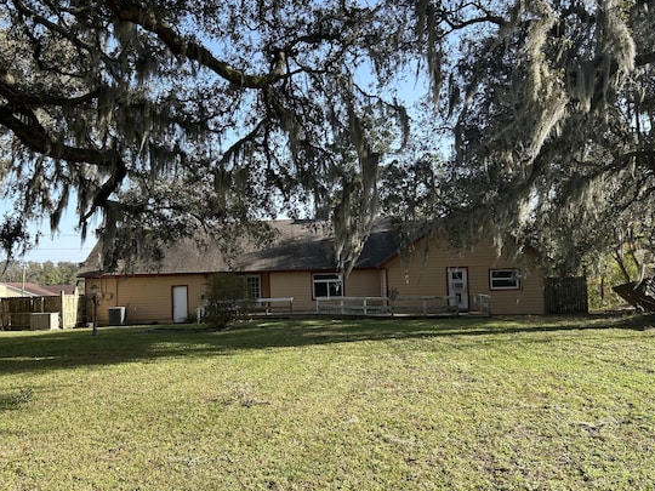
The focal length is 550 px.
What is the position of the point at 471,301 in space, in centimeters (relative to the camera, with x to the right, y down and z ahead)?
(576, 224, 2230)

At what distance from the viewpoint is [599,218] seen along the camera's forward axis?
1640cm

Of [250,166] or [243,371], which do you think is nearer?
[243,371]

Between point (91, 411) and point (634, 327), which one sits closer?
point (91, 411)

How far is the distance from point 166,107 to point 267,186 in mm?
2600

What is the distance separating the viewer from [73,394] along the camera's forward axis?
23.2 ft

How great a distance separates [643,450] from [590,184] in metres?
10.1

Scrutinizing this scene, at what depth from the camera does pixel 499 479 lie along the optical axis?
13.1ft

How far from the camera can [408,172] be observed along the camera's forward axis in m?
14.4

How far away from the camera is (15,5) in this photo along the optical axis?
8.07m

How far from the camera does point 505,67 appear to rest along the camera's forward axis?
1188 centimetres

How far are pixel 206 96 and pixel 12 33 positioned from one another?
11.1ft

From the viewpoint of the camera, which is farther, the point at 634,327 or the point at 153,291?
the point at 153,291

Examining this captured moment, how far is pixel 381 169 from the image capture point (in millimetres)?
11072

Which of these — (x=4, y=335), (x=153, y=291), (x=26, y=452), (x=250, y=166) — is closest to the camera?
(x=26, y=452)

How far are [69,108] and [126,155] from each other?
1.39 meters

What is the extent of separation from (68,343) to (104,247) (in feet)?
16.7

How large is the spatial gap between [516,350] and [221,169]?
6.27 metres

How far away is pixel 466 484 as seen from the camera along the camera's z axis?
390 centimetres

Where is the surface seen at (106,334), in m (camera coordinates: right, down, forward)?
(-7.02, 2.81, 17.10)

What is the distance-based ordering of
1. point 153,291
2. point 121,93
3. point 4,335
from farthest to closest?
1. point 153,291
2. point 4,335
3. point 121,93

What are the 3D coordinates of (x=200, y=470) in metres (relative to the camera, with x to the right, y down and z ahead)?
(-0.98, 1.74, 4.19)

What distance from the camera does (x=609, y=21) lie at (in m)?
9.86
